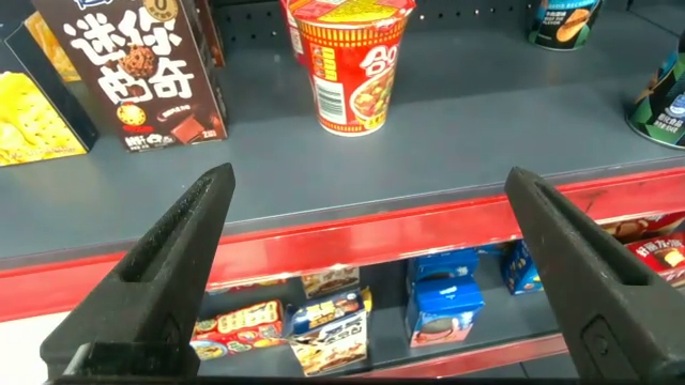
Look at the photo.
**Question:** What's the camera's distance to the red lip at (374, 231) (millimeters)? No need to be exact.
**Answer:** 250 mm

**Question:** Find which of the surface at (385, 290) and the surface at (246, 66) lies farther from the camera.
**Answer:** The surface at (385, 290)

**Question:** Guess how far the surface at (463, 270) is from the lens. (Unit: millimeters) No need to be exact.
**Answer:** 533 mm

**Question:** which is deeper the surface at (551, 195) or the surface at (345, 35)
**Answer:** The surface at (345, 35)

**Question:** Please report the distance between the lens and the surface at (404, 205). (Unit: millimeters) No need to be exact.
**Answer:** 256 mm

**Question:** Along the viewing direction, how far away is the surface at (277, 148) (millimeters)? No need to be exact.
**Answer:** 297 mm

